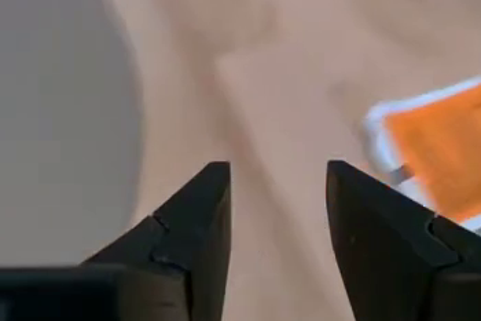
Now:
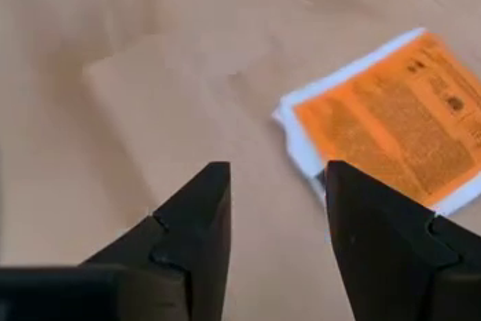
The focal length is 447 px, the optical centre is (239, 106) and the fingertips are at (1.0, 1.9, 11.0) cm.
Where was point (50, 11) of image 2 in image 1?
[190, 10]
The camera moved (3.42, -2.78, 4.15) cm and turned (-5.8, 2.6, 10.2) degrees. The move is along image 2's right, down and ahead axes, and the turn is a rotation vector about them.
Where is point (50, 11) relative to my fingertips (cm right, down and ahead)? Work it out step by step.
Same point in image 1: (190, 10)
Lens distortion: small
Corrected for the turn = (190, 10) rotated by (5.8, -2.6, -10.2) degrees = (147, -27)
Disparity in x = 147 - 50 = 97 px
Pixels from centre = 147 - 239 = -92 px
Depth = (focal length * move right - pixels from centre * move ahead) / disparity = (447 * 3.42 - (-92) * 4.15) / 97 = (1528.74 - (-381.8)) / 97 = 1910.54 / 97 = 19.7 cm
Right of the camera = (x - centre x) * depth / focal length = (50 - 239) * 19.7 / 447 = -8.3 cm
Down from the camera = (y - centre y) * depth / focal length = (11 - 106) * 19.7 / 447 = -4.2 cm
Offset = (right, down, depth) - fingertips = (-8.3, -4.2, 19.7) - (1.0, 1.9, 11.0) = (-9.3, -6.1, 8.7) cm
Is that point where the fingertips would close? no
